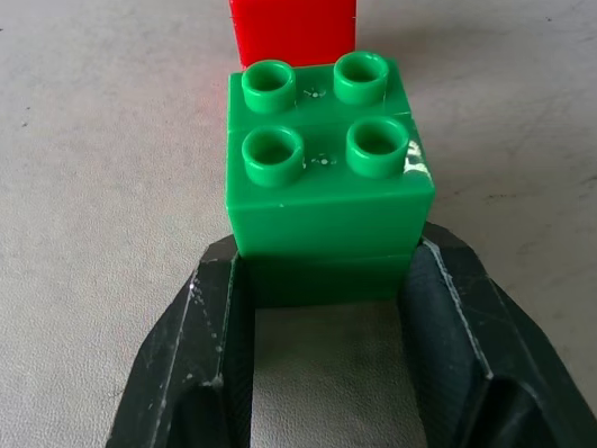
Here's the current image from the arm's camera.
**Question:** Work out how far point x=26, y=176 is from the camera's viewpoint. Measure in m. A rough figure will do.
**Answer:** 0.12 m

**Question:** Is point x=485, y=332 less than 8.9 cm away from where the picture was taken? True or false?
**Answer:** true

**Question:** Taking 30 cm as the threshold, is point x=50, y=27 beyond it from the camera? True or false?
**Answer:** false

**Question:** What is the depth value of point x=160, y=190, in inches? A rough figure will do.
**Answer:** 5 in

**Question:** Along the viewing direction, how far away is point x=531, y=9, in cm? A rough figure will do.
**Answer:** 15 cm

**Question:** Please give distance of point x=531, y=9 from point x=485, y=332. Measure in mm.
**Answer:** 140 mm

